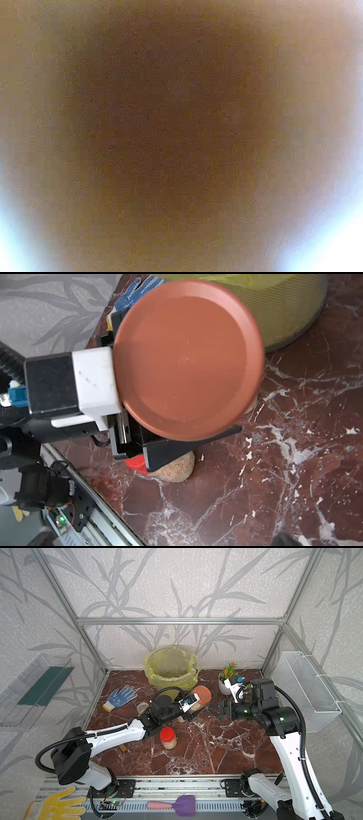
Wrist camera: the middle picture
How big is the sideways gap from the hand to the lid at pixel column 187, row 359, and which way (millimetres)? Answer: 14 mm to the right
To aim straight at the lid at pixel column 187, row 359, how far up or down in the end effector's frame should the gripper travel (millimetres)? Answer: 45 mm up
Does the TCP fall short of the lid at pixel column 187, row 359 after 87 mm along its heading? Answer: no
